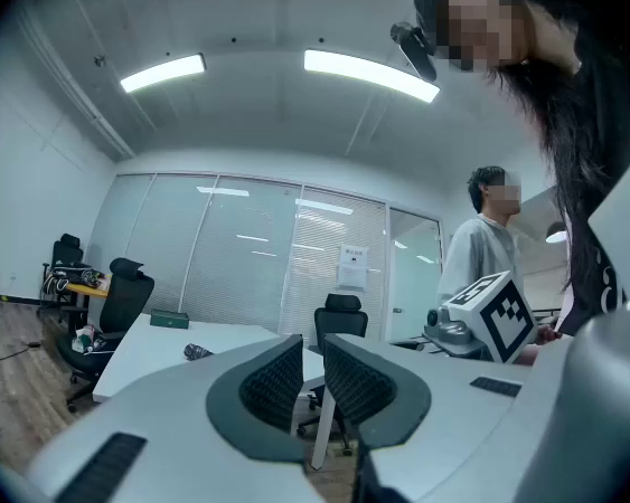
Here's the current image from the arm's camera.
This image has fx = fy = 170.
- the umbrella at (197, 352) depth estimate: 20.7 in
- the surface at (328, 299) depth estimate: 60.8 in
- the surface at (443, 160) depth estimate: 92.8 in
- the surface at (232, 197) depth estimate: 71.2 in
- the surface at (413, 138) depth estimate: 89.7 in
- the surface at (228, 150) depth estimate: 77.1 in
